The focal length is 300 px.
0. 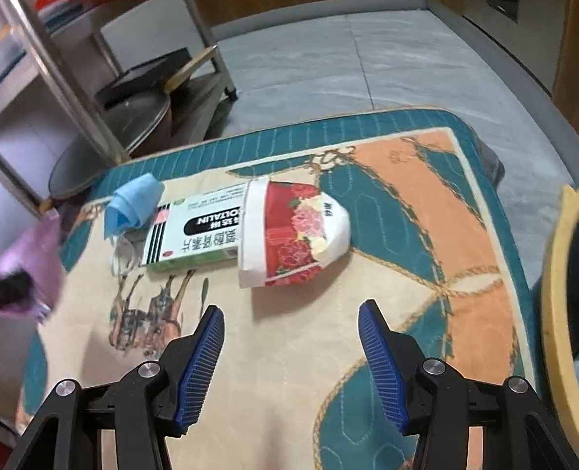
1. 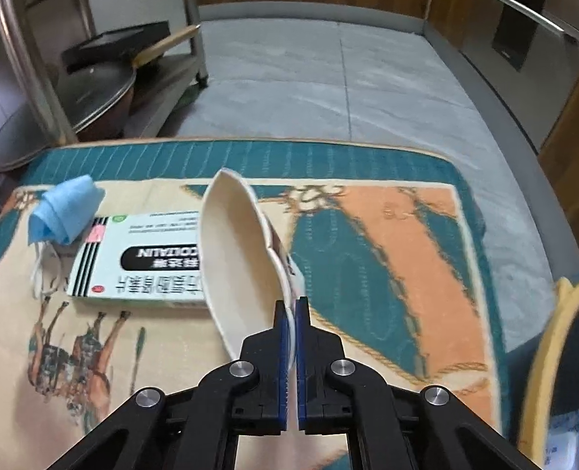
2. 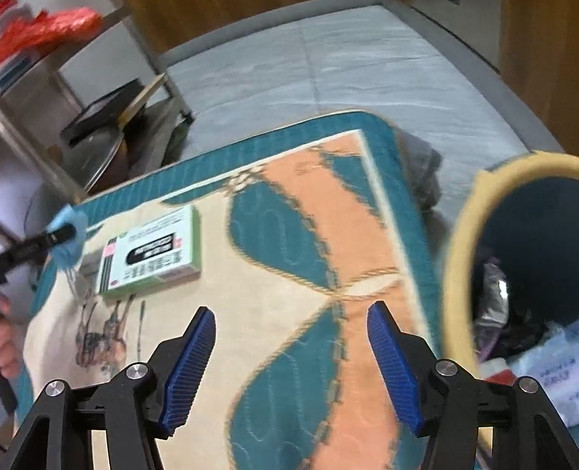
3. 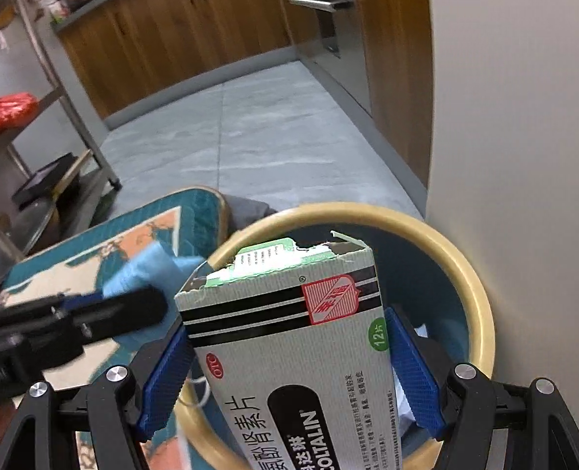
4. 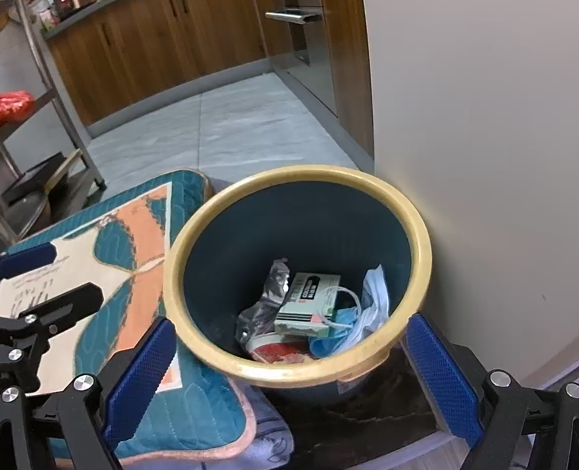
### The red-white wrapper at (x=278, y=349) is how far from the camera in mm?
367

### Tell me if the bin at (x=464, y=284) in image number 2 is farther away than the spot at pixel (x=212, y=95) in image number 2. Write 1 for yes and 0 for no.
0

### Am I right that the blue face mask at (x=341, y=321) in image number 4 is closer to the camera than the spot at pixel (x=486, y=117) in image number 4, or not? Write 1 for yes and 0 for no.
0

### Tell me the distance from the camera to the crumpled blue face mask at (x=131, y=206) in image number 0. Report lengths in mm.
252

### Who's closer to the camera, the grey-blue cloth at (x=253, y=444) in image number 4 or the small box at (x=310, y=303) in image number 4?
grey-blue cloth

